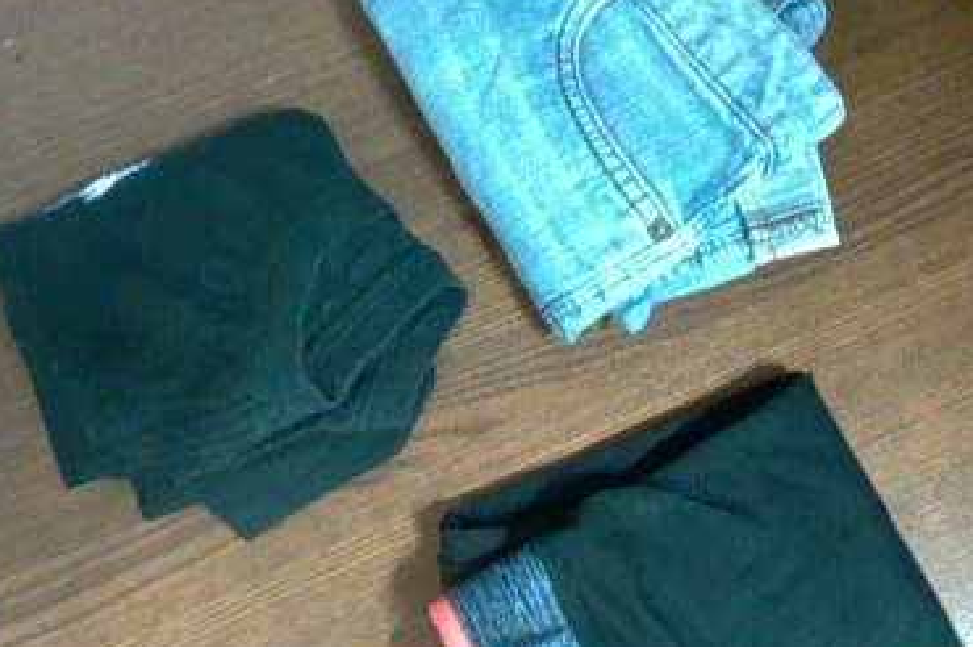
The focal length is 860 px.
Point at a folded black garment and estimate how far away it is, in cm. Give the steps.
Position in the image: (222, 301)
Opposite edges: (42, 418), (423, 247)
Span in the image = √((423 − 42)² + (418 − 247)²) = 418 px
Physical span ≈ 16.5 cm
Distance from the camera = focal length × physical span / span in the image = 860 × 16.5 / 418 = 33.9 cm
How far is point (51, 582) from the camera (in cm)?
34.8
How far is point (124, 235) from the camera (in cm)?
34.4
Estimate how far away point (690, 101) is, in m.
0.348
